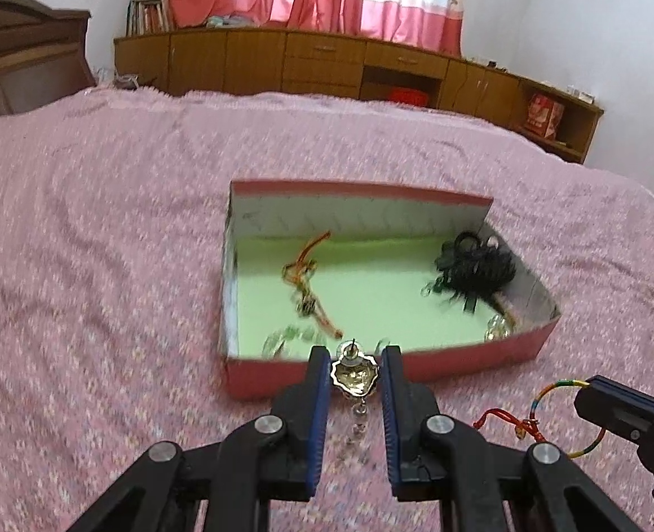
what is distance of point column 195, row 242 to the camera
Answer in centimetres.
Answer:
35.1
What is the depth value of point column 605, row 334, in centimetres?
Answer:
29.5
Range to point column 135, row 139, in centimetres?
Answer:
53.0
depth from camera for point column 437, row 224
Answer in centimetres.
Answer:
36.9
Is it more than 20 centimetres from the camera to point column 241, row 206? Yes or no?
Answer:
Yes
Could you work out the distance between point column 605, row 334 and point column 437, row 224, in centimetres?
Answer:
23.3
